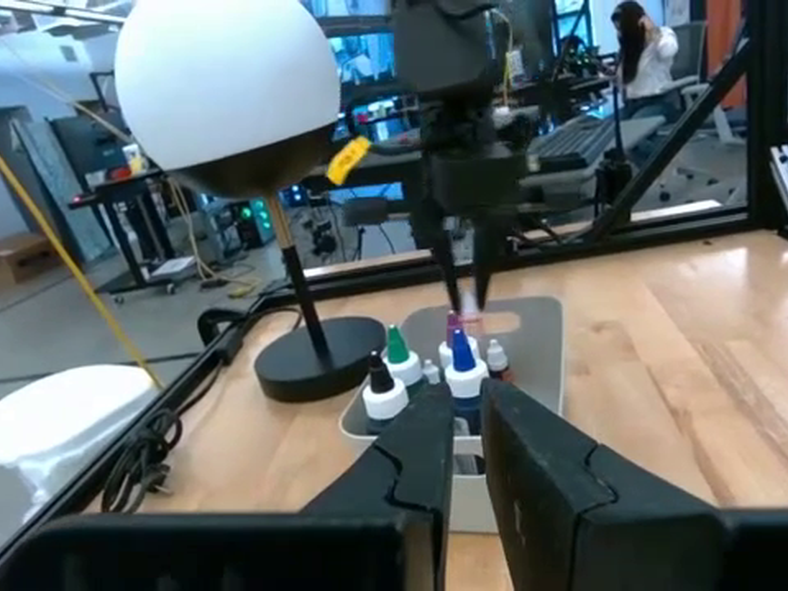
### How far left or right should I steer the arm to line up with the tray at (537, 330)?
10.0 centimeters to the right.

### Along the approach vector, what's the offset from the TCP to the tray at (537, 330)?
Approximately 33.6 centimeters.

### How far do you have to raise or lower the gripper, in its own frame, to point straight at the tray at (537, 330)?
12.9 centimeters down.

